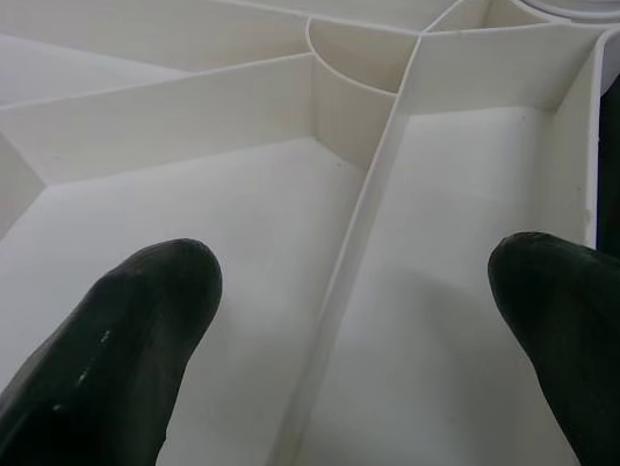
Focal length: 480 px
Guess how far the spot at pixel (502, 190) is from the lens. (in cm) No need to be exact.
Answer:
15 cm
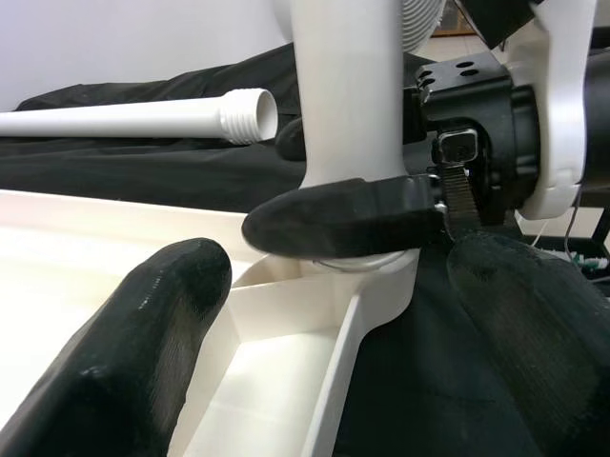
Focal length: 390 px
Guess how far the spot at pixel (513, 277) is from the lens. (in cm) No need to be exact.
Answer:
7 cm
